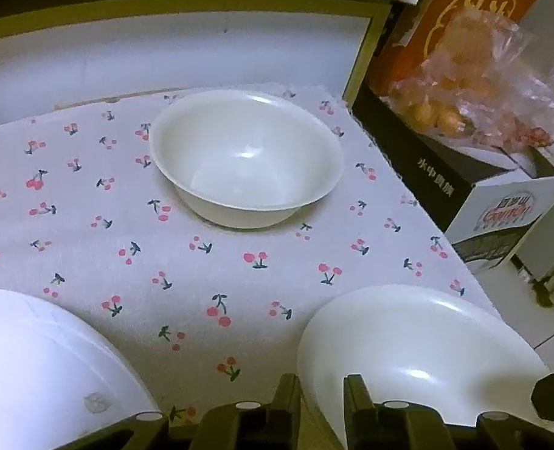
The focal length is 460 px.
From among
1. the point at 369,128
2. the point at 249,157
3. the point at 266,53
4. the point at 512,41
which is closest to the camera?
the point at 249,157

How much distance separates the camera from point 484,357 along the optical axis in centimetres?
18.7

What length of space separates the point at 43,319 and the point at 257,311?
0.368 feet

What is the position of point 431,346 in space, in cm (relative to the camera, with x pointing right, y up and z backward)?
(7.3, -5.7, -20.1)

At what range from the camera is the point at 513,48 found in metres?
0.505

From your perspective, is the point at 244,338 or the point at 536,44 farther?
the point at 536,44

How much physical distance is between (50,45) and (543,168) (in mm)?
627

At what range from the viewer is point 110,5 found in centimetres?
29.5

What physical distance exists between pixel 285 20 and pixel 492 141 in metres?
0.322

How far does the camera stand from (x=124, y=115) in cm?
32.7

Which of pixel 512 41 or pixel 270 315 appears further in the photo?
pixel 512 41

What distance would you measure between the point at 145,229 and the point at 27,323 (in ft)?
0.350

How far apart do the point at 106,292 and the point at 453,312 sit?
17.5 centimetres

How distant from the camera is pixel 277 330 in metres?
0.228

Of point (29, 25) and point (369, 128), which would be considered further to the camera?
point (369, 128)

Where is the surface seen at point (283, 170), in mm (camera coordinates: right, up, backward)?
(4, 36, -301)

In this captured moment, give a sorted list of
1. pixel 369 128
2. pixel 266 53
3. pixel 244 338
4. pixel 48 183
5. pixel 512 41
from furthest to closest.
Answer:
1. pixel 369 128
2. pixel 512 41
3. pixel 266 53
4. pixel 48 183
5. pixel 244 338

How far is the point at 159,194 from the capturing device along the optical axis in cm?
27.7

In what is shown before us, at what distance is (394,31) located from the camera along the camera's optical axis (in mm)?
566

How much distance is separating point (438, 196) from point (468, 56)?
0.644 feet

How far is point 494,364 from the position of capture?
0.601 feet

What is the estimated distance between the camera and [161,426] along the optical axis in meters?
0.086

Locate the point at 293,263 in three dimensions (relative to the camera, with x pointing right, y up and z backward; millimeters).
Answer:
(9, -22, -260)
